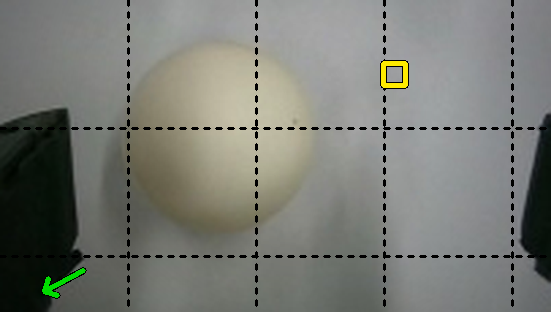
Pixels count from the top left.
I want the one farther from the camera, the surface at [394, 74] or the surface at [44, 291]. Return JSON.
{"estimate": "surface at [394, 74]"}
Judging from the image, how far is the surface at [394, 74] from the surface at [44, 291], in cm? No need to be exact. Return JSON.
{"estimate_cm": 10}
